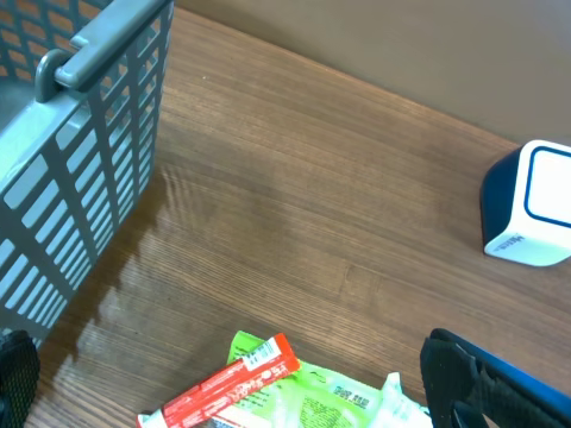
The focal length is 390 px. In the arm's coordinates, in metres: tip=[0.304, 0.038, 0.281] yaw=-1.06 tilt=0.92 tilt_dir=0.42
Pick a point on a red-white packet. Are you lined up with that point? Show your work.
Red-white packet: at (269, 363)
Where the gripper would land, going straight down: (190, 390)
Offset right in the picture ≈ 0.067 m
Offset up in the picture ≈ 0.022 m
Picture right, in the arm's axes = (cos(yaw), sin(yaw)) = (cos(-1.06), sin(-1.06)) = (0.489, -0.872)
Picture up, in the arm's axes = (-sin(yaw), cos(yaw)) = (0.872, 0.489)
Move = offset right * picture right + offset up * picture up = 0.067 * (0.489, -0.872) + 0.022 * (0.872, 0.489) = (0.052, -0.048) m
Target = tip + move = (0.304, 0.038) + (0.052, -0.048) = (0.356, -0.010) m
Distance to move = sqrt(0.052^2 + (-0.048)^2) = 0.071 m
Lined up (within 0.02 m)? 0.071 >= 0.02, so no
